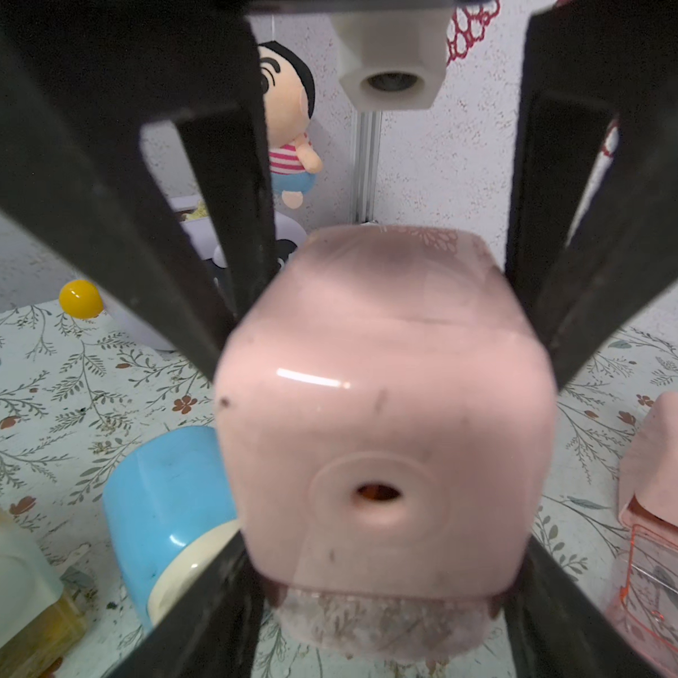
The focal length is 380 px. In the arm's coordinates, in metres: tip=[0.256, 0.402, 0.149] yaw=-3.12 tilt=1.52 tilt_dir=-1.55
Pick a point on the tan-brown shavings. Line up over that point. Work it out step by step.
Tan-brown shavings: at (392, 629)
Going straight down, the gripper lands at: (385, 549)
Error right in the image ≈ 0.002 m
Error up in the image ≈ -0.019 m
Image right, in the arm's axes = (cos(yaw), sin(yaw)) = (cos(-3.12), sin(-3.12)) = (-1.000, -0.022)
Image up, in the arm's axes = (-sin(yaw), cos(yaw)) = (0.022, -1.000)
Move = error right × image right + error up × image up = 0.002 × (-1.000, -0.022) + (-0.019) × (0.022, -1.000) = (-0.002, 0.019) m
Goal = tip + move = (0.256, 0.402) + (-0.002, 0.019) = (0.254, 0.421) m
Length of the move = √((-0.002)² + 0.019²) = 0.019 m
Lined up already (within 0.02 m)? 0.019 < 0.02, so yes
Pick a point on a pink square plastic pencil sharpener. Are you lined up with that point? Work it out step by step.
Pink square plastic pencil sharpener: at (385, 410)
Going straight down, the gripper lands at: (385, 549)
Error right in the image ≈ -0.002 m
Error up in the image ≈ -0.019 m (measured in the arm's xy plane; from this camera angle, the point appears above the landing spot)
Image right, in the arm's axes = (cos(yaw), sin(yaw)) = (cos(-3.12), sin(-3.12)) = (-1.000, -0.022)
Image up, in the arm's axes = (-sin(yaw), cos(yaw)) = (0.022, -1.000)
Move = error right × image right + error up × image up = -0.002 × (-1.000, -0.022) + (-0.019) × (0.022, -1.000) = (0.002, 0.019) m
Goal = tip + move = (0.256, 0.402) + (0.002, 0.019) = (0.258, 0.421) m
Length of the move = √(0.002² + 0.019²) = 0.019 m
Lined up (within 0.02 m)? 0.019 < 0.02, so yes
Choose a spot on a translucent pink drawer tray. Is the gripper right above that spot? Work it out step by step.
Translucent pink drawer tray: at (314, 617)
Going straight down, the gripper lands at: (385, 549)
Error right in the image ≈ -0.014 m
Error up in the image ≈ -0.019 m
Image right, in the arm's axes = (cos(yaw), sin(yaw)) = (cos(-3.12), sin(-3.12)) = (-1.000, -0.022)
Image up, in the arm's axes = (-sin(yaw), cos(yaw)) = (0.022, -1.000)
Move = error right × image right + error up × image up = -0.014 × (-1.000, -0.022) + (-0.019) × (0.022, -1.000) = (0.014, 0.019) m
Goal = tip + move = (0.256, 0.402) + (0.014, 0.019) = (0.270, 0.421) m
Length of the move = √(0.014² + 0.019²) = 0.024 m
Lined up (within 0.02 m)? 0.024 ≥ 0.02, so no
